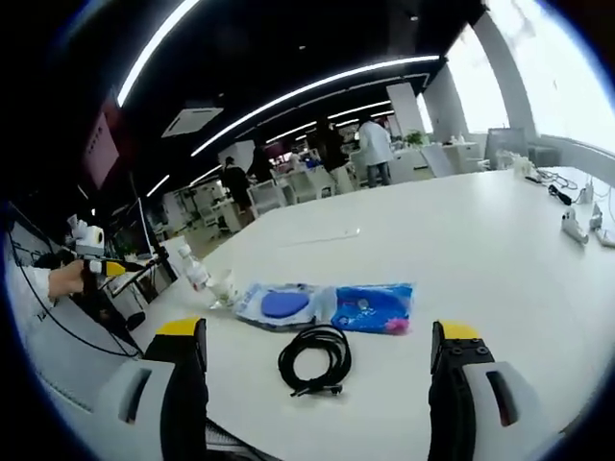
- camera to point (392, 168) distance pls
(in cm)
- It's about 284 cm away.
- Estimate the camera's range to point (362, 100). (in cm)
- Somewhere near 481 cm.
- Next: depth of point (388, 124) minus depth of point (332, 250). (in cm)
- Estimated 435 cm.
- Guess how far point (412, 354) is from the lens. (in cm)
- It's roughly 21 cm from the lens.
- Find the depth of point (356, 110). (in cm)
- The camera is 497 cm from point (356, 110).
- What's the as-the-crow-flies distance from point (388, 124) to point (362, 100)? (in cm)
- ~103 cm
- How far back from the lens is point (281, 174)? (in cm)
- About 359 cm.
